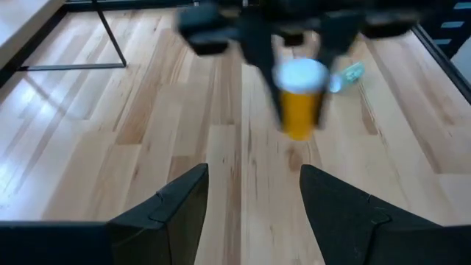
> Which way is the white cap at <299, 74> from the fingertips, left or right, and how far? Don't use digits.
twenty-seven millimetres right
> In the wrist-mounted camera's frame, is an up or a down shift needed to point at the white cap at <299, 74>?
up
> How much more must the gripper move forward for its fingers to be level with the white cap at <299, 74>? Don't use digits.
forty-seven millimetres
